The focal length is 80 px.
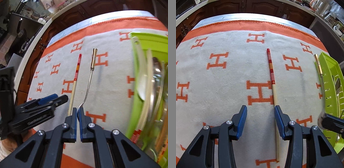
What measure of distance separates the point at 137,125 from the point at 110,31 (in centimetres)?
26.8

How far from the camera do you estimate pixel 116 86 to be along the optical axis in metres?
0.150

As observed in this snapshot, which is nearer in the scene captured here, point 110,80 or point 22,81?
point 110,80

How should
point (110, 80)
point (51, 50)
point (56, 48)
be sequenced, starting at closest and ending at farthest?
point (110, 80), point (56, 48), point (51, 50)

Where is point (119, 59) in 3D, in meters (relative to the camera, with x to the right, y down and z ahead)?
(0.083, -0.058, 0.165)

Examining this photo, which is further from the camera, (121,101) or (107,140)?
(121,101)

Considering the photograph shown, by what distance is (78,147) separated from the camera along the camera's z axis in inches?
5.38

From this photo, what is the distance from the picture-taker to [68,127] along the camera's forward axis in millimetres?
74

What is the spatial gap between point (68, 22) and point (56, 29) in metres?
0.160

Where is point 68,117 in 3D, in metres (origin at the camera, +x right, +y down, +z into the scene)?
(-0.020, 0.043, 0.096)

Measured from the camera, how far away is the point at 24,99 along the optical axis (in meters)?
0.411

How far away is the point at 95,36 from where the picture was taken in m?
0.235

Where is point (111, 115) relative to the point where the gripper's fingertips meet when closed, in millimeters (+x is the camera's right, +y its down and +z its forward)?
(62, 14, 8)

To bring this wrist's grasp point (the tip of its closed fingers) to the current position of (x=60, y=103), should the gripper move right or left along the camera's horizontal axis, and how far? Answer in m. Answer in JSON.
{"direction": "left", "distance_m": 0.042}

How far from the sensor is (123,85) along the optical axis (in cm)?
14.3

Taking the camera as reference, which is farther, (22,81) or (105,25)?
(22,81)

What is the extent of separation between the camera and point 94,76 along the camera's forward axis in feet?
0.607

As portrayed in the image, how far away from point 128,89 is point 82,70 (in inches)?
4.94

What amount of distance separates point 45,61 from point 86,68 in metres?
0.275

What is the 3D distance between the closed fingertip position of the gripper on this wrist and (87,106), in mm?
44

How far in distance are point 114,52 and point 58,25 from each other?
0.870 m

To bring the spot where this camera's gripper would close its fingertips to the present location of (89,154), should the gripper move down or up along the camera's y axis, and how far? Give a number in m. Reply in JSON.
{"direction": "down", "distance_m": 0.104}

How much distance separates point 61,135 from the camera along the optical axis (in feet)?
0.198

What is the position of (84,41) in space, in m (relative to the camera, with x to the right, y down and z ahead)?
(0.003, -0.150, 0.254)

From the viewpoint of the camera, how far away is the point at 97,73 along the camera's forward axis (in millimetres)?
184

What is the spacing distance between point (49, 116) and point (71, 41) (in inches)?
11.59

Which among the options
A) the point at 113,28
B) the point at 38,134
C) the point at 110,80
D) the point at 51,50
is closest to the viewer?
the point at 38,134
